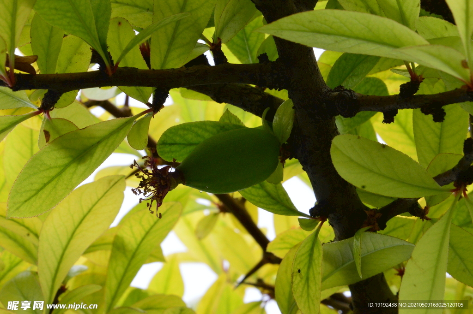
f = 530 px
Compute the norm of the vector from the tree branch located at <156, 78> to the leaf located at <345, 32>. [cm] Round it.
7 cm
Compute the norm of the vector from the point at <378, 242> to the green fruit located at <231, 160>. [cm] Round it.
7 cm
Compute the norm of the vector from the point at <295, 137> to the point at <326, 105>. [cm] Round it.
2 cm
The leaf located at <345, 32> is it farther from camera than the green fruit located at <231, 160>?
no
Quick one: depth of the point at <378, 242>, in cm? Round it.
21 cm
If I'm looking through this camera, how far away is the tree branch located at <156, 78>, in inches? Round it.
8 in
